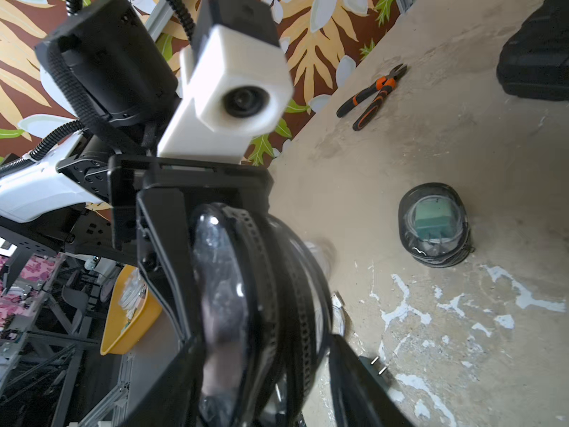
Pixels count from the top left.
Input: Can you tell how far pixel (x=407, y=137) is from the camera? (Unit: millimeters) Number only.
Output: 459
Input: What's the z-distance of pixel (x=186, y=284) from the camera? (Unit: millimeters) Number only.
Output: 107
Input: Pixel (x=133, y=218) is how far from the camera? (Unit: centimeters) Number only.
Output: 13.5
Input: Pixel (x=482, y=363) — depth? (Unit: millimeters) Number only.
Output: 274
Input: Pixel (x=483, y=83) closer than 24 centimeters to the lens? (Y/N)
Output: N
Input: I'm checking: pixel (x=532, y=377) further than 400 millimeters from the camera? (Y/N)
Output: N
